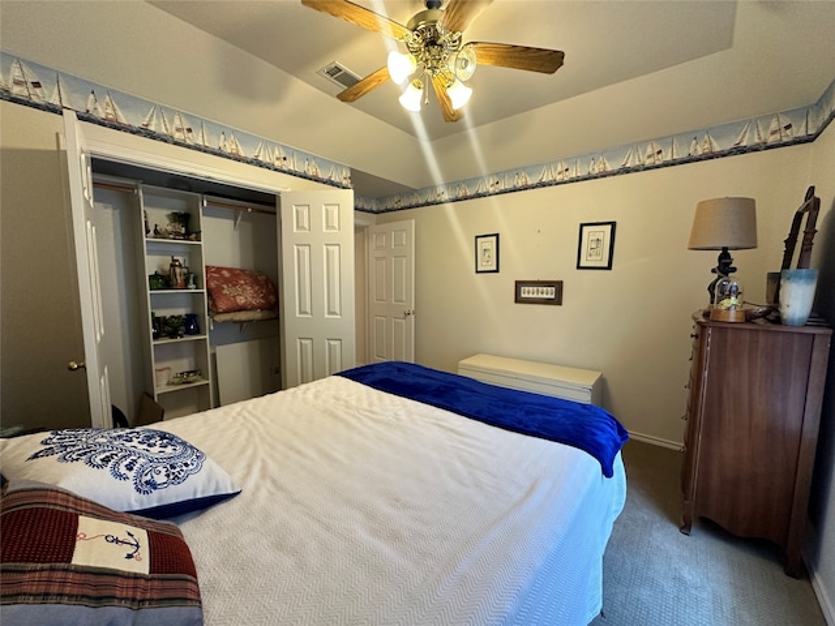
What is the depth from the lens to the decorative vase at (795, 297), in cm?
154.1
